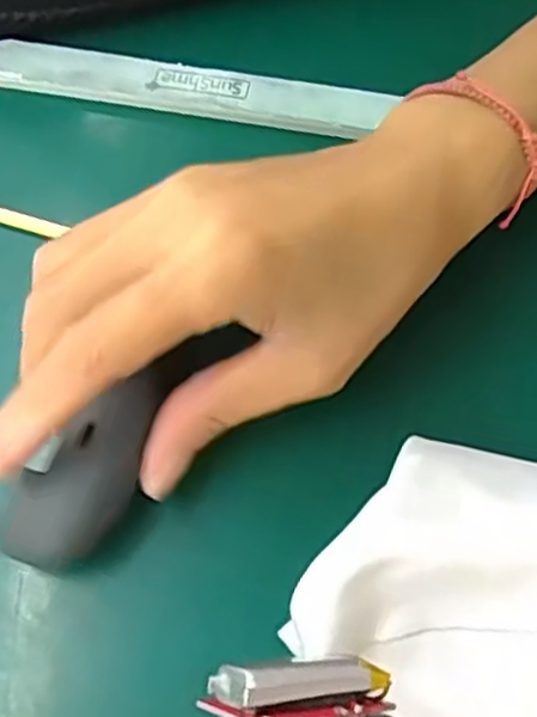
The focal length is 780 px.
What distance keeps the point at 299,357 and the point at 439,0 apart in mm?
202

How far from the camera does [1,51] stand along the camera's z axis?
0.989 feet

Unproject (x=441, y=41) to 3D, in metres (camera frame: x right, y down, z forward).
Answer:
(0.076, -0.139, 0.326)

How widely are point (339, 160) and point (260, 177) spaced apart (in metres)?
0.03

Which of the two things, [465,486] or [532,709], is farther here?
[465,486]

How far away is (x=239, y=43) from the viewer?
1.058ft

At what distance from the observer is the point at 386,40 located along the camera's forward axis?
12.77 inches

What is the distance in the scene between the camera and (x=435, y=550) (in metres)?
0.21

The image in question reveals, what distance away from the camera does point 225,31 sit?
31.9 centimetres

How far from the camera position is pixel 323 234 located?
0.20 meters

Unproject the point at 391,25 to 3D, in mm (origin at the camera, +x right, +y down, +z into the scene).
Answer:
(54, -145, 323)

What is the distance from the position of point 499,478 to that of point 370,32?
0.653 ft

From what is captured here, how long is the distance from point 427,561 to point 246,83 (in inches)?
7.38

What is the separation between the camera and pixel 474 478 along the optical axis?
0.23 m

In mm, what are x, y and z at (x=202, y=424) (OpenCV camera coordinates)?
(-18, 18, 226)

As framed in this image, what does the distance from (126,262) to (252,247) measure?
3.6cm

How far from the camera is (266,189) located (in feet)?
0.66

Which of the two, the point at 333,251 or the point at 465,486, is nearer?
the point at 333,251

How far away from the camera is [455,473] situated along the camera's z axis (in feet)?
0.76
